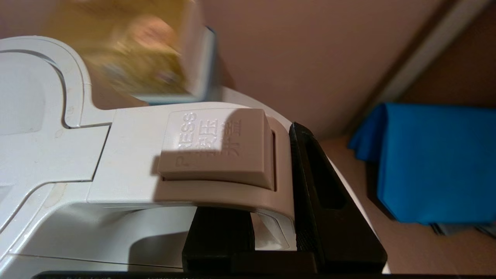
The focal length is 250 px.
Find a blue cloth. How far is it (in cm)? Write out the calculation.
Pixel: (429, 142)
Opposite edges: (422, 105), (422, 223)
Apparent size = 223 − 105 = 118 px
True size ≈ 24.2 cm
Distance = focal length × true size / apparent size = 250 × 24.2 / 118 = 51.3 cm
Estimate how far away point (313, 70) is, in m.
0.477
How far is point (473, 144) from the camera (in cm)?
50.1
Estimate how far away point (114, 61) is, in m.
0.214
